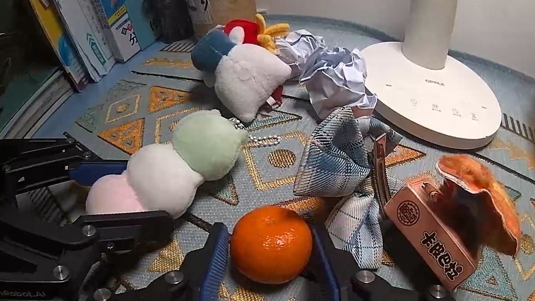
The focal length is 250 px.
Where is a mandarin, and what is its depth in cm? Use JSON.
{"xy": [270, 243], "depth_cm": 10.2}
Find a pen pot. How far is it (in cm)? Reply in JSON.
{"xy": [167, 3], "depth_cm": 31.0}
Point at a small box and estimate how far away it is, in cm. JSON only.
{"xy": [443, 250], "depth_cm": 8.6}
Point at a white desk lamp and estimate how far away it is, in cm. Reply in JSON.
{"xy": [427, 92], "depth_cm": 17.5}
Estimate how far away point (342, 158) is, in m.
0.10
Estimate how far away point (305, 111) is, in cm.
19.9
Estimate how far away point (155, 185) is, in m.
0.13
